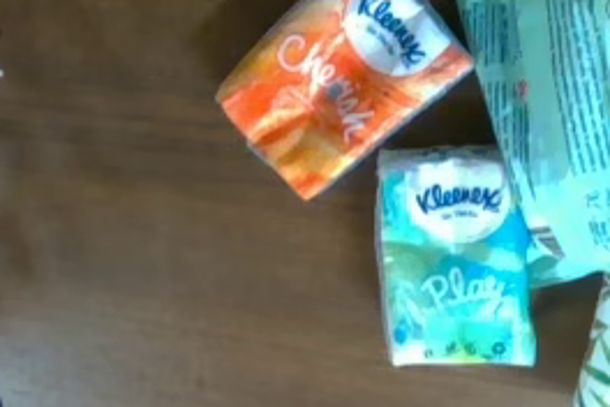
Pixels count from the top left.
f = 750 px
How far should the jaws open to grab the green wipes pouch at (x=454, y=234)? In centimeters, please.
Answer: 5.0
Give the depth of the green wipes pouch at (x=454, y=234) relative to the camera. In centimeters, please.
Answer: 25.3
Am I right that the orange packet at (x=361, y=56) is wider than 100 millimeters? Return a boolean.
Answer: false
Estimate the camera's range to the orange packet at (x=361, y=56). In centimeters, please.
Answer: 25.0
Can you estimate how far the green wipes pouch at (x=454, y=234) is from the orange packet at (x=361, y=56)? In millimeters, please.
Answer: 67
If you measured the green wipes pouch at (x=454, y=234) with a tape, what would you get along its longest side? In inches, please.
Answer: 3.0
